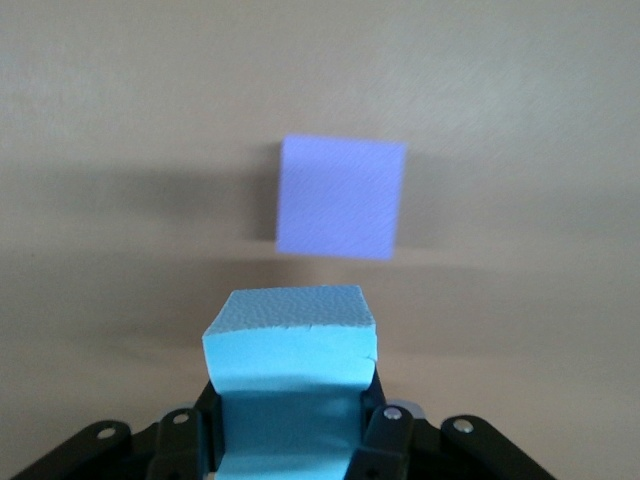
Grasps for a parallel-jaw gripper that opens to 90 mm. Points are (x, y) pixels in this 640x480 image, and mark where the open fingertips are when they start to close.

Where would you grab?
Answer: [[265, 186], [407, 199]]

